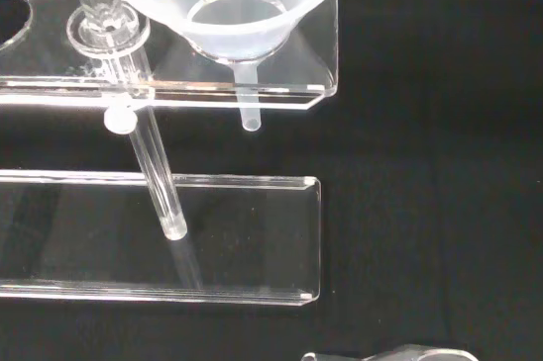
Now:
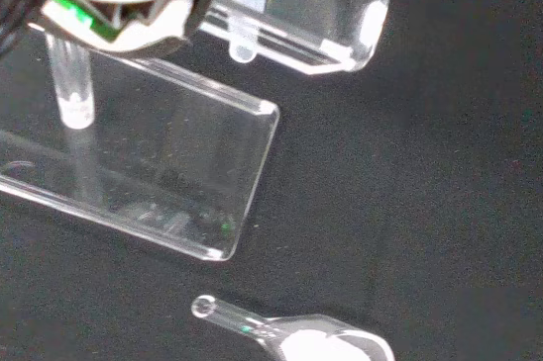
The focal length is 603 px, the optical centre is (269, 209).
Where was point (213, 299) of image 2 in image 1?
[314, 354]
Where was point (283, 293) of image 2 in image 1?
[372, 339]
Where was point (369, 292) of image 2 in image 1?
[445, 320]
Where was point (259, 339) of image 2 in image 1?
out of view
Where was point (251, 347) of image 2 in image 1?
out of view
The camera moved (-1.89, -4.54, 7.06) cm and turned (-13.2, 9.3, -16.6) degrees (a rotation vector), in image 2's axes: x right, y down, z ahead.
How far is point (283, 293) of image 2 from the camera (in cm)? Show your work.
Match in image 1: (372, 339)
Lens distortion: small
Corrected for the turn = (372, 339) rotated by (13.2, -9.3, 16.6) degrees = (253, 208)
Disparity in y = 208 − 293 = -85 px
Pixels from centre = 208 − 209 = -1 px
Depth = (focal length × move down − pixels from centre × move ahead) / disparity = (603 × (-4.54) − (-1) × 7.06) / (-85) = (-2737.62 − (-7.06)) / (-85) = -2730.56 / (-85) = 32.1 cm
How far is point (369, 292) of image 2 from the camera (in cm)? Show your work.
Match in image 1: (445, 320)
Lens distortion: small
Corrected for the turn = (445, 320) rotated by (13.2, -9.3, 16.6) degrees = (324, 210)
Disparity in y = 210 − 292 = -82 px
Pixels from centre = 210 − 209 = 1 px
Depth = (focal length × move down − pixels from centre × move ahead) / disparity = (603 × (-4.54) − 1 × 7.06) / (-82) = (-2737.62 − 7.06) / (-82) = -2744.68 / (-82) = 33.5 cm
